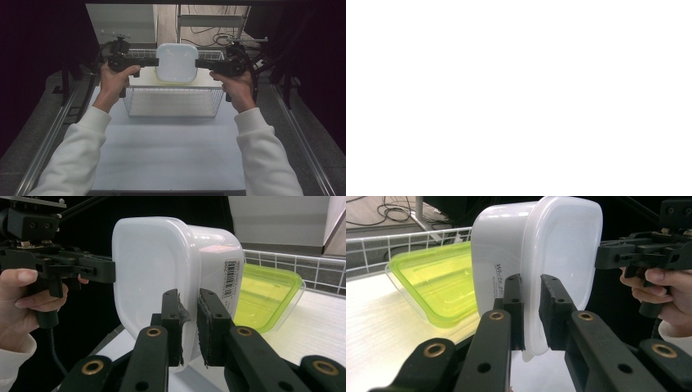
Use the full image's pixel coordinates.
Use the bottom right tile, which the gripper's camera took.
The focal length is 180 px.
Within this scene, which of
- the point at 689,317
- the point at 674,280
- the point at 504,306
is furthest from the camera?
the point at 689,317

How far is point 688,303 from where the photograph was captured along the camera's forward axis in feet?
0.697

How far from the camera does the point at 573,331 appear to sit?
0.245 feet

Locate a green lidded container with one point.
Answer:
(433, 283)

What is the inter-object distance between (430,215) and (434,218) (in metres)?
0.057

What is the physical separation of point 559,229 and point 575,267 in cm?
4.8

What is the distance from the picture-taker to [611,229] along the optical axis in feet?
3.673

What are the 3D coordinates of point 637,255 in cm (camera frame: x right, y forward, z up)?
(12.3, 18.0, 3.9)

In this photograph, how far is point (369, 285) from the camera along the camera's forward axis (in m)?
0.226

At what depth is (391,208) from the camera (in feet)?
5.883

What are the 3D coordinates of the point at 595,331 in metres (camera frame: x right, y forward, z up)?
(0.029, 0.067, -0.014)

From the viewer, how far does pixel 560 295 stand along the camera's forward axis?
88 millimetres

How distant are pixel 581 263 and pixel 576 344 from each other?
0.137 metres

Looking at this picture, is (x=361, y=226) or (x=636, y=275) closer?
(x=636, y=275)

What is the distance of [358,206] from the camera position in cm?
159.0

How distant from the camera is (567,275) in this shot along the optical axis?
0.186 meters

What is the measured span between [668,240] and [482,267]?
0.209 meters

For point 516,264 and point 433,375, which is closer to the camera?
point 433,375
